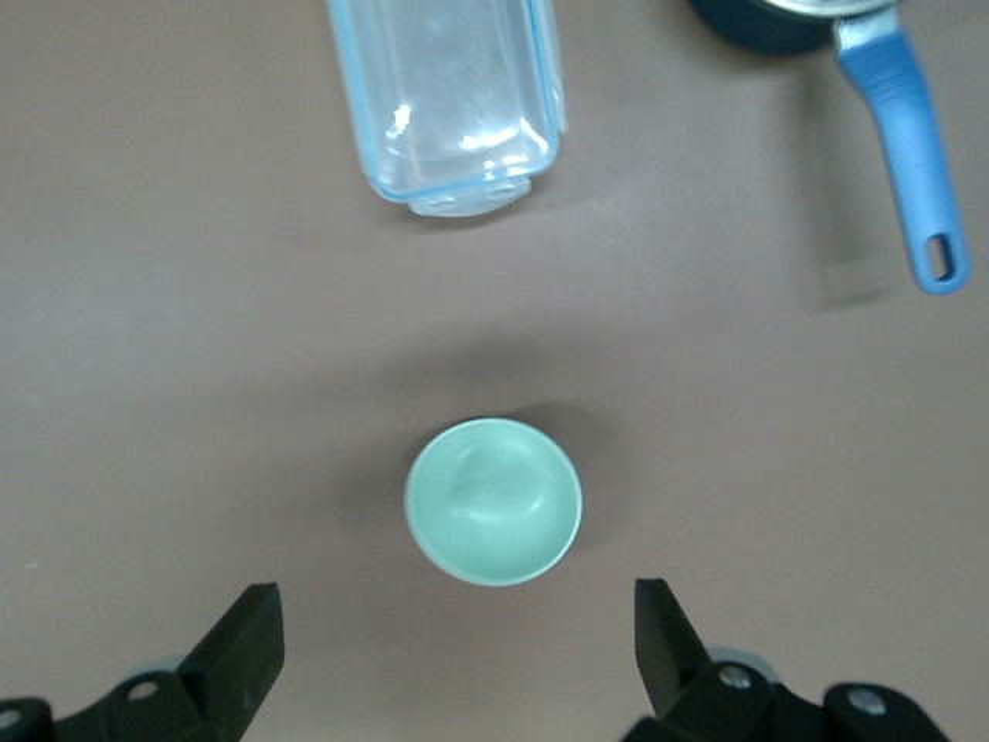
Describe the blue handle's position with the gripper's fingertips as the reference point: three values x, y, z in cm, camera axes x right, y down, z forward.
(24.8, -25.0, 20.2)
